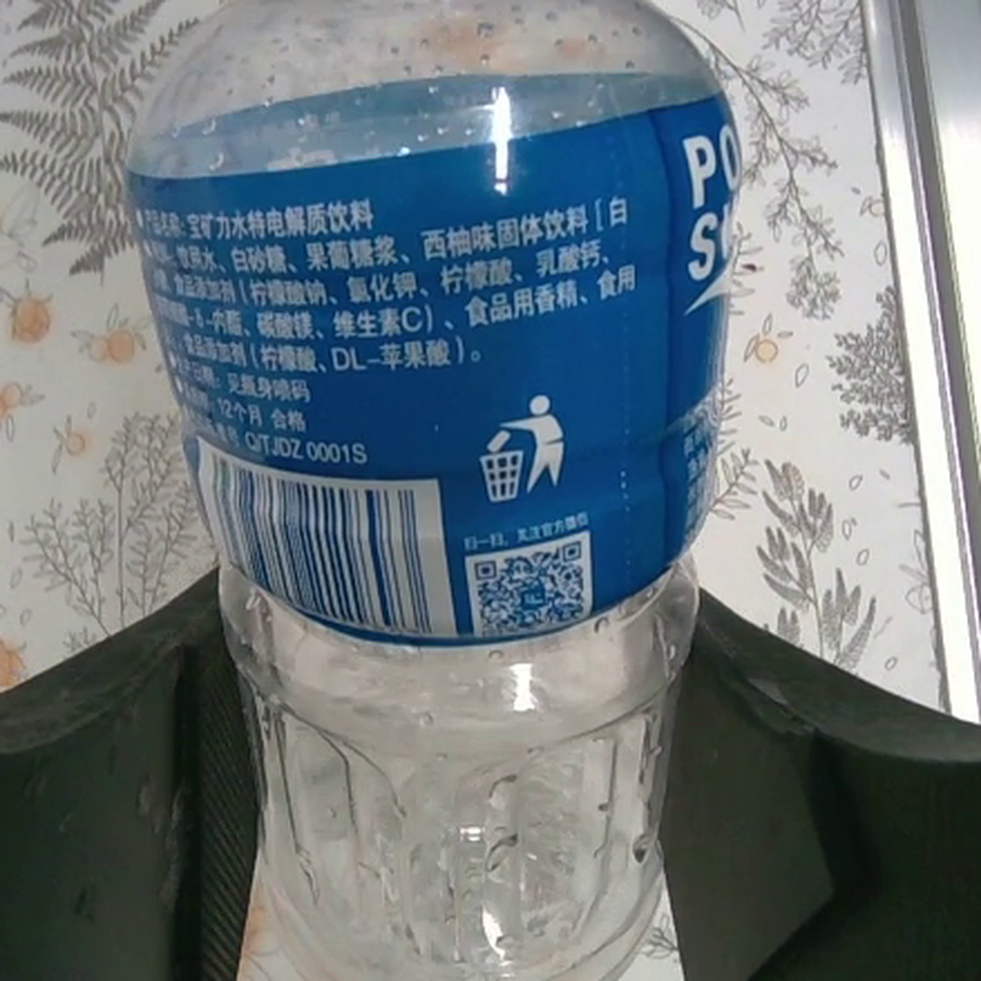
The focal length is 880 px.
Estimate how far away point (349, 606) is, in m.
0.084
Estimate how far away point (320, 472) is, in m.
0.078
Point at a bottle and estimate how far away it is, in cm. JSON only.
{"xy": [434, 175], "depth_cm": 6.7}
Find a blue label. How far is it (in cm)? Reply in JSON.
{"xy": [448, 358], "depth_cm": 7.1}
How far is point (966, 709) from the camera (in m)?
0.276
